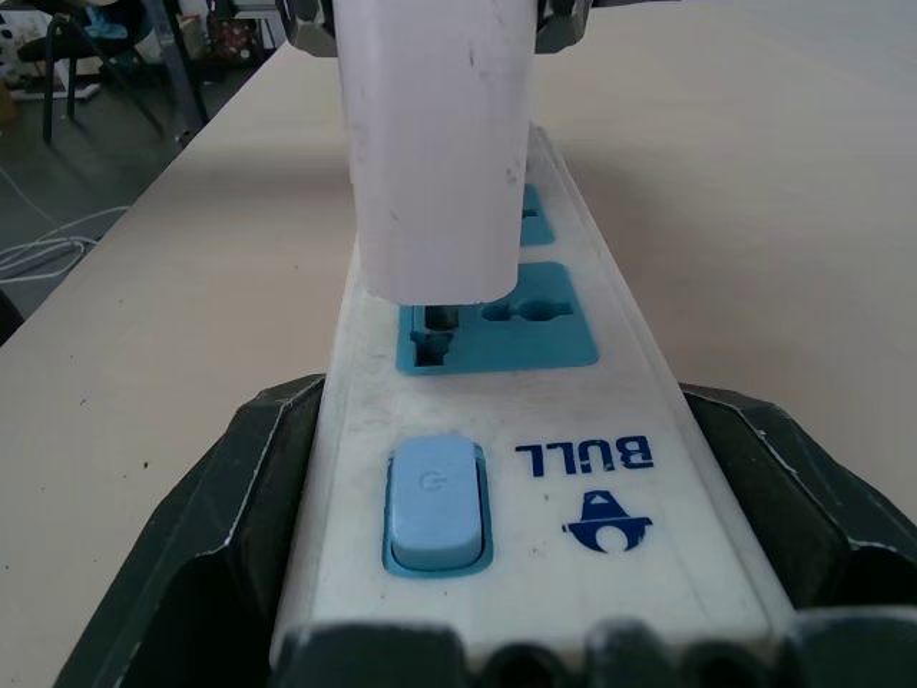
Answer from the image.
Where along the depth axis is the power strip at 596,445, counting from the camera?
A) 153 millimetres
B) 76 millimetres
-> B
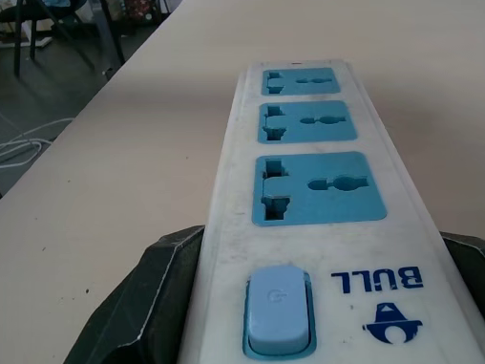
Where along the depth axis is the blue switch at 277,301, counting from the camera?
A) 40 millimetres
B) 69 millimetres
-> B
